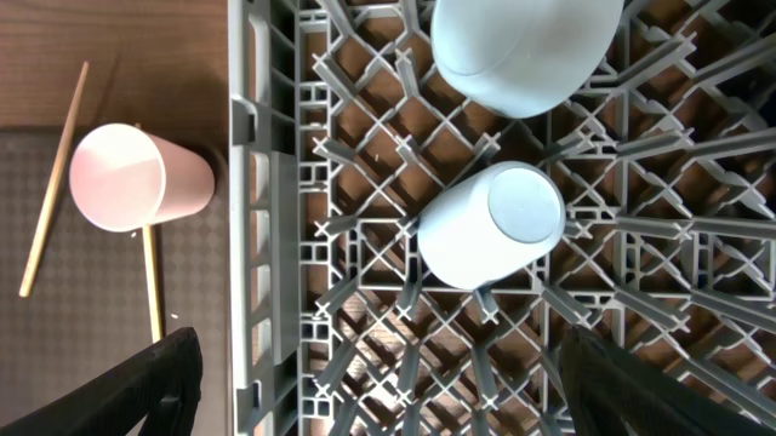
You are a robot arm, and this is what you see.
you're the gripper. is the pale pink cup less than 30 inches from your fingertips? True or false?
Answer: true
